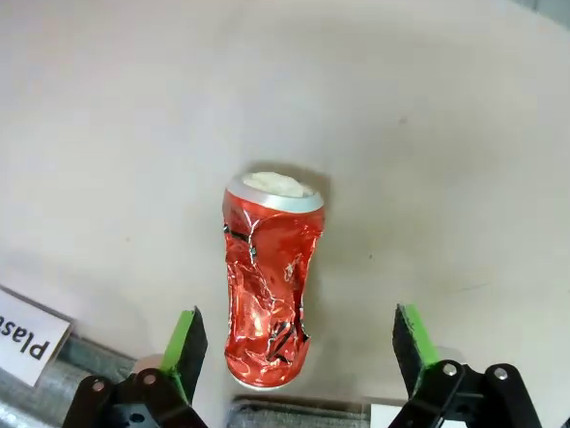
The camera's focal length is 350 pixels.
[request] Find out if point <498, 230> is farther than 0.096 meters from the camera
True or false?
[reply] true
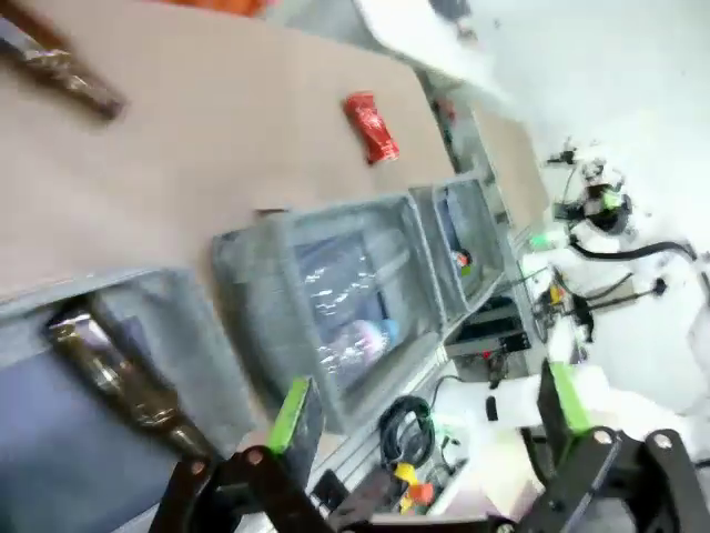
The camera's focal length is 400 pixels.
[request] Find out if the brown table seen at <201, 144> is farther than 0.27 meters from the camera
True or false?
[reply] true
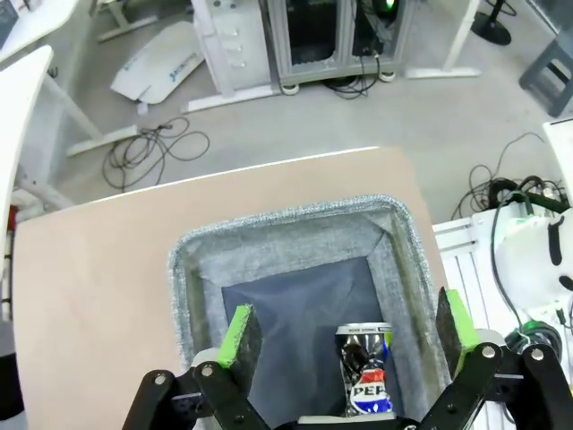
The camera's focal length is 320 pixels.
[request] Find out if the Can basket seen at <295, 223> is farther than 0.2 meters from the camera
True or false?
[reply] true
